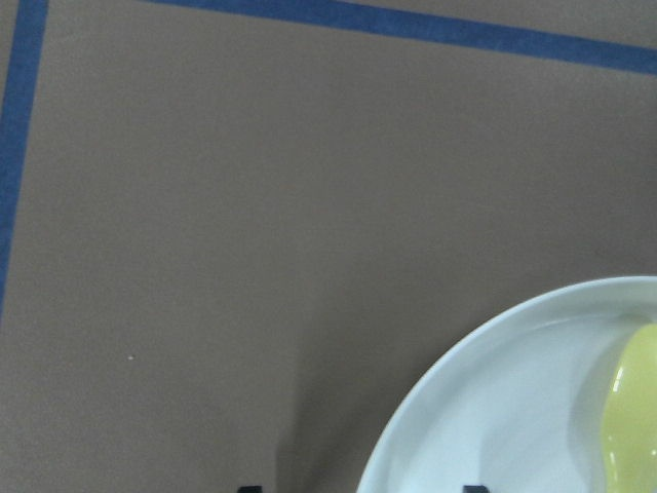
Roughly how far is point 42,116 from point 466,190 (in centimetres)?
14.8

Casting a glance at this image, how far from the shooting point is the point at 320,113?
6.53 inches

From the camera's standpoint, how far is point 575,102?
0.562ft

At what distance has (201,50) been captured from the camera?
0.539 ft

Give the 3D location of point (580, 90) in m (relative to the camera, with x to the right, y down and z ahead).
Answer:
(0.091, -0.057, 0.172)

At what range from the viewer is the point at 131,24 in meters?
0.163

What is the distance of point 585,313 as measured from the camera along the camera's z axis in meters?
0.167

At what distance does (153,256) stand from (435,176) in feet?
0.333

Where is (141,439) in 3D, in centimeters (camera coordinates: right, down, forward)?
(-6.3, 6.4, 16.1)

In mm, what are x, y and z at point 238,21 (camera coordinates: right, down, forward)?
(-31, -79, 165)

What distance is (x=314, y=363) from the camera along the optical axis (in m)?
0.164

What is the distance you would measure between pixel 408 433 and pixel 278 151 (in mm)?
106

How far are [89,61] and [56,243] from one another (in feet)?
0.208

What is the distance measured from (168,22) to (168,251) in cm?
7.9

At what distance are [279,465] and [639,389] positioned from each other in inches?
5.08

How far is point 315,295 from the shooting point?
0.165 m

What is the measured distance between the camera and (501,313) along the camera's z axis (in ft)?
0.542

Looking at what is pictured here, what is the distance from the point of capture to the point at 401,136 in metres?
0.167
